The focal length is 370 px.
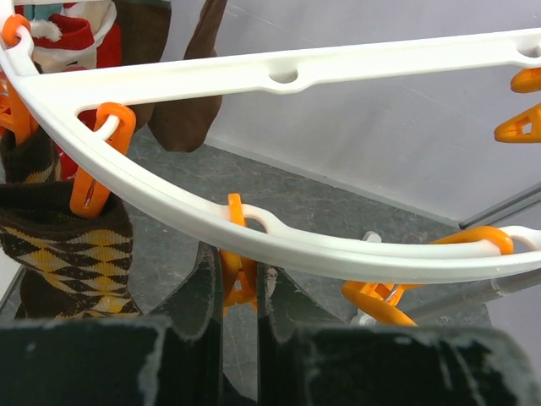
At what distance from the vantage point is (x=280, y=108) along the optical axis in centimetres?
62.3

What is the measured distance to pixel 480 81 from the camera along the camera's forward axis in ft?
1.887

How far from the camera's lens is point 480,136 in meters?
0.669

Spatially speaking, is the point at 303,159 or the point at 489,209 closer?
the point at 303,159

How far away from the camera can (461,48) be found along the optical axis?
0.157 m

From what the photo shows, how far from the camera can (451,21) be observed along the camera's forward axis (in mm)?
499

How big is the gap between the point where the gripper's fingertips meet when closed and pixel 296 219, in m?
0.519

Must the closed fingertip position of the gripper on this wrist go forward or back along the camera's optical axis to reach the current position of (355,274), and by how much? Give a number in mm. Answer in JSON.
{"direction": "back", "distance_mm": 46}

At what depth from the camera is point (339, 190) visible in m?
0.753

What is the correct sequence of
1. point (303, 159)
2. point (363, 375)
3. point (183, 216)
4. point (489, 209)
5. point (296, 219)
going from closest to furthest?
point (363, 375)
point (183, 216)
point (296, 219)
point (303, 159)
point (489, 209)

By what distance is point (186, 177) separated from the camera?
1.972ft

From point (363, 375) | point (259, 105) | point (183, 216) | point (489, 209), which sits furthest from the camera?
point (489, 209)

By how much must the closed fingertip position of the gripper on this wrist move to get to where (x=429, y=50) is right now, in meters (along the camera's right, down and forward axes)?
(0.076, -0.082, 0.004)

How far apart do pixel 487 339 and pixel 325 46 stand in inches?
21.75

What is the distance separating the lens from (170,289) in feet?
1.643

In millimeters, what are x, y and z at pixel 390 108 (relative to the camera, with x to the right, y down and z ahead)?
(199, -157, 620)

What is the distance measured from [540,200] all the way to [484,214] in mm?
113

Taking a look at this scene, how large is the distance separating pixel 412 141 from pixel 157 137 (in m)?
0.459

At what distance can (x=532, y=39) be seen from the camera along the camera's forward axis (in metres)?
0.167

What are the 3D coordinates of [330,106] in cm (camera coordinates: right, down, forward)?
(9.9, -16.2, 61.9)

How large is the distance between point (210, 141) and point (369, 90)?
284 mm

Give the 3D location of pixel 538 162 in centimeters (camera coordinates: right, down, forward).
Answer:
(51.2, -7.7, 72.5)

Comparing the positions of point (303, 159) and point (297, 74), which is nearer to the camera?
point (297, 74)

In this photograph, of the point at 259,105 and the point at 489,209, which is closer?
the point at 259,105

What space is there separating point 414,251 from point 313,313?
0.140 ft

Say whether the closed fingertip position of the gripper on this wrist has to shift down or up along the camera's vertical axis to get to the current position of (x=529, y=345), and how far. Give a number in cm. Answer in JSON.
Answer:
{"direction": "down", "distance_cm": 25.4}

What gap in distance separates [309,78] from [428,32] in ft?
1.518
